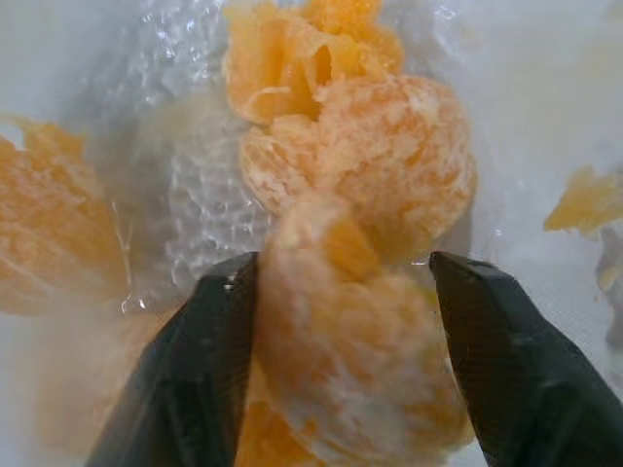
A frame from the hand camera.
how far between the orange segment @ <350, 360> and the spot at <347, 42>
Round it.
About 8 centimetres.
Depth-wise, the spot at <321, 83> or the orange segment @ <350, 360>: which comes first?
The orange segment @ <350, 360>.
Along the viewing direction, how far away is the spot at <86, 55>? Round it.
About 12 centimetres.
Estimate the camera's range to the spot at <455, 198>. Round it.
About 10 centimetres.
Can you measure the spot at <455, 198> to the spot at <86, 55>? Round it.
About 12 centimetres.
Please tell me the depth of the spot at <52, 258> as seen from the camera. Round it.
About 10 centimetres.
